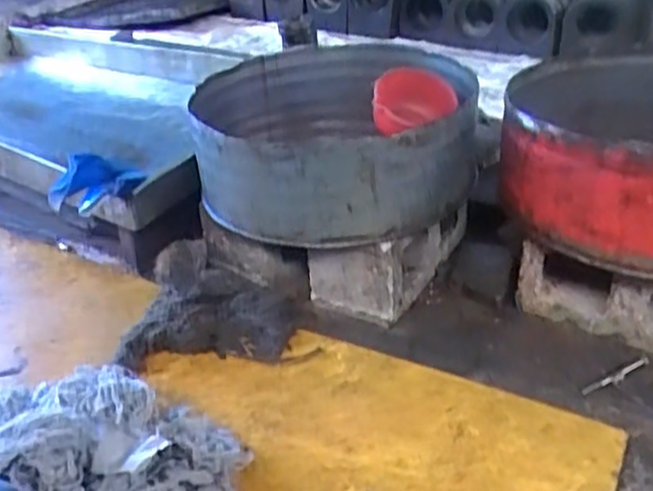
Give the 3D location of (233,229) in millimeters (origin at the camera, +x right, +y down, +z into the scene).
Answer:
(-173, -30, 1245)

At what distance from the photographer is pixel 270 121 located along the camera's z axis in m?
1.481

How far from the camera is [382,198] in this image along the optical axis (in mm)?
1089

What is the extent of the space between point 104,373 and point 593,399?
754 millimetres

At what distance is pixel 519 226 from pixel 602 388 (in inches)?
11.92

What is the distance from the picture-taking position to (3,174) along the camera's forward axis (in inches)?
66.20

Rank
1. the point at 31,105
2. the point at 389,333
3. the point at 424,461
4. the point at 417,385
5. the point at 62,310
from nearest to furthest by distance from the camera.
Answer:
1. the point at 424,461
2. the point at 417,385
3. the point at 389,333
4. the point at 62,310
5. the point at 31,105

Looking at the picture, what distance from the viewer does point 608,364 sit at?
1.087 meters

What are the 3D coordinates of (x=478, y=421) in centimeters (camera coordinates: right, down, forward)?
(23.1, 26.6, 101.4)

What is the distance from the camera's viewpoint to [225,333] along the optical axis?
1.204 meters

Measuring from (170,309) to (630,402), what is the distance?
783mm

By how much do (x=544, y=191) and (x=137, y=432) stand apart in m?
0.718

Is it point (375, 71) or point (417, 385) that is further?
point (375, 71)

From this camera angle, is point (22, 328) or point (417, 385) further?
point (22, 328)

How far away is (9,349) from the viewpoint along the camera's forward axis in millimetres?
1270

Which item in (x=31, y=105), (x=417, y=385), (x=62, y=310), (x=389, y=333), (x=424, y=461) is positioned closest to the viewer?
(x=424, y=461)

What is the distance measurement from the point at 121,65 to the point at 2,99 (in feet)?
1.401

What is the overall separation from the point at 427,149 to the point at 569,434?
48.9cm

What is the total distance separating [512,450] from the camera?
97.3 centimetres

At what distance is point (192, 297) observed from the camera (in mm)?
1286

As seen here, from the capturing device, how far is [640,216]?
3.193 feet

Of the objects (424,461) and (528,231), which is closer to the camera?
(424,461)

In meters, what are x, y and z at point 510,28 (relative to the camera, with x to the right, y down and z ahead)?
(0.690, -0.817, 2.520)
